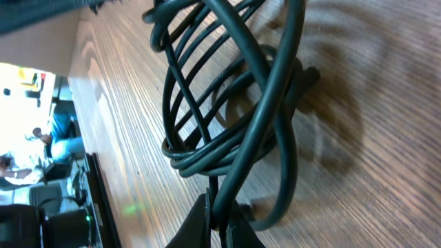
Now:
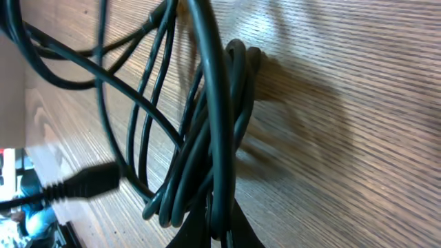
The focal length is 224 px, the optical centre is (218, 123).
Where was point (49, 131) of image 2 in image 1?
[95, 65]
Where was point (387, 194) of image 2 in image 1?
out of view
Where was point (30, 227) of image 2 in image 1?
[54, 151]
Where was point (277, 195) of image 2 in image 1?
[325, 177]
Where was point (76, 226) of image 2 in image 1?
[100, 158]
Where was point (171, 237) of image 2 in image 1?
[193, 190]
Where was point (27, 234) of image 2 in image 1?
[50, 156]
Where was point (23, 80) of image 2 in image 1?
[79, 12]
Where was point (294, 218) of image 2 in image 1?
[338, 203]
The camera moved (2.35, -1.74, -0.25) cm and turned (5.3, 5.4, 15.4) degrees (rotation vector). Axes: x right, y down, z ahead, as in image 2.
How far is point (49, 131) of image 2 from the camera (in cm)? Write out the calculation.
Same point in image 1: (95, 65)
Lens distortion: small
Corrected for the turn = (95, 65) rotated by (-5.3, -5.4, -15.4) degrees = (59, 123)
Parallax in x = 59 - 49 = 10 px
Pixels from centre = 59 - 218 = -159 px
Depth = (focal length * move right - pixels from centre * move ahead) / parallax = (224 * 2.35 - (-159) * (-0.25)) / 10 = (526.4 - 39.75) / 10 = 486.65 / 10 = 48.7 cm
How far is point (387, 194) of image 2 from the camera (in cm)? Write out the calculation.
Same point in image 1: out of view, so can't triangulate
Depth by eye ~ 10.4 cm
